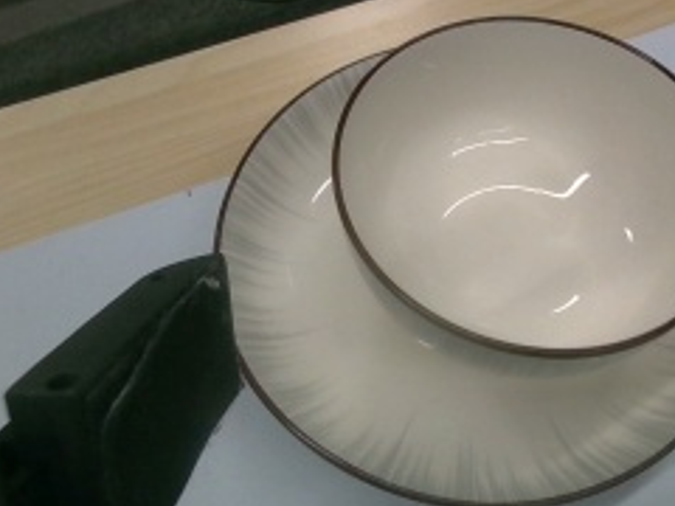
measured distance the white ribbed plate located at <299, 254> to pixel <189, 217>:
2.1 in
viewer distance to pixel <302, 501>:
7.8 in
